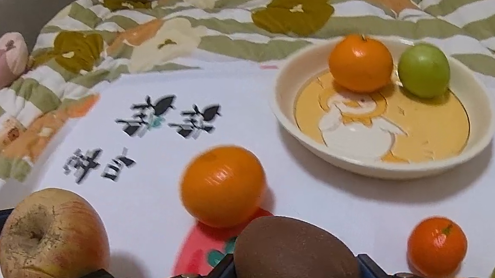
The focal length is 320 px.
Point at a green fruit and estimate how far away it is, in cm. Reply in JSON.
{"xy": [423, 67], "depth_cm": 25.9}
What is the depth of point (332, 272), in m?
0.12
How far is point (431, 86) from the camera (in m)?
0.26
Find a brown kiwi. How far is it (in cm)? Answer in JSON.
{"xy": [300, 276], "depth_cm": 11.4}
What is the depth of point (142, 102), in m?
0.34
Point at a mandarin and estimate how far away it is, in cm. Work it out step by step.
Position in the image: (224, 181)
Edge pixels: (180, 186), (265, 186)
Span in pixels = 265 - 180 = 85 px
Real span ≈ 5.6 cm
Distance from the camera = focal length × real span / span in pixels = 320 × 5.6 / 85 = 21.1 cm
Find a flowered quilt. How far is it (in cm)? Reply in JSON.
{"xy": [93, 42], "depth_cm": 88.7}
